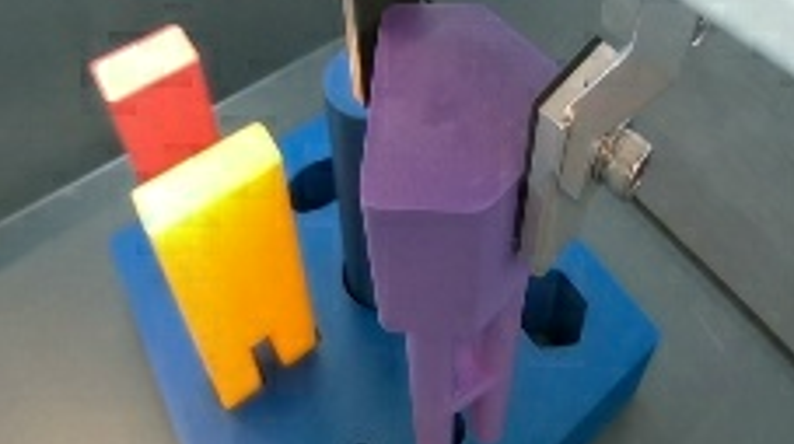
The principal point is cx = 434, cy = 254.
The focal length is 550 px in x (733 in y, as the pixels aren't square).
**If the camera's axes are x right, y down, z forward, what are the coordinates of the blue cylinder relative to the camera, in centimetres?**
(-3.6, -4.3, 22.8)

